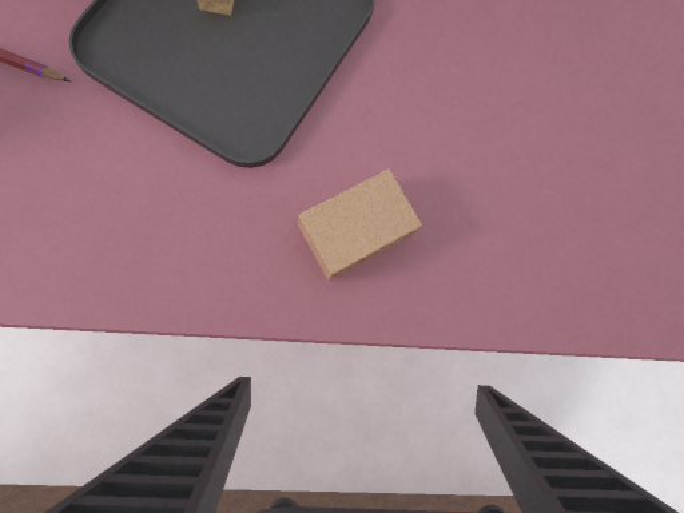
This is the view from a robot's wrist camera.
What's the depth of the point at (498, 269) in this frame? A rough figure will do.
About 38 cm.
What's the camera depth reading for the tray near (221, 64)? A rough figure will do.
About 38 cm.
depth of the box near (358, 223)
A rough figure will do.
About 34 cm.
Along the viewing direction, how far away is the pencil near (30, 66)? A rough figure will do.
About 36 cm.
As seen in the photo, which lies farther from the camera: the point at (551, 337) or the point at (372, 430)?
The point at (372, 430).
Where along the depth axis is the point at (559, 166), counting from the camera? A rough figure will do.
About 40 cm.
Estimate the distance from the camera to the point at (123, 396). A rough figure will do.
About 100 cm.
distance camera the point at (50, 377)
A rough figure will do.
About 99 cm.
